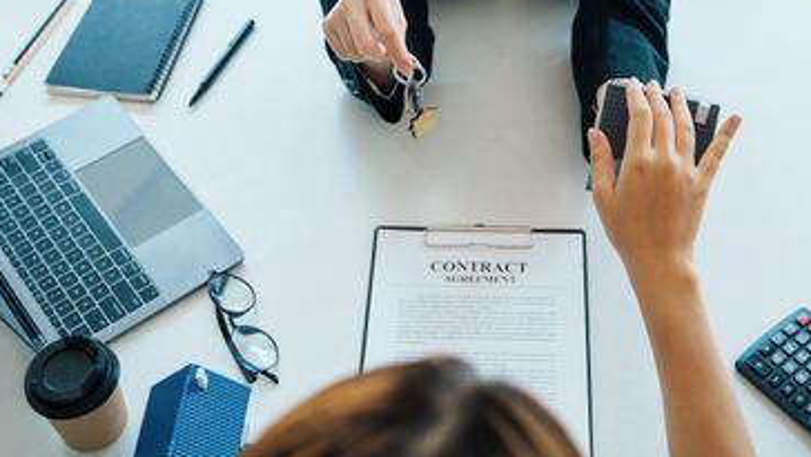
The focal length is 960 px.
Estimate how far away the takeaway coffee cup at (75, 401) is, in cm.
89.4
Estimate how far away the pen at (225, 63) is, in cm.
128.7
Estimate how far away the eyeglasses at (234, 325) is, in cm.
101.8
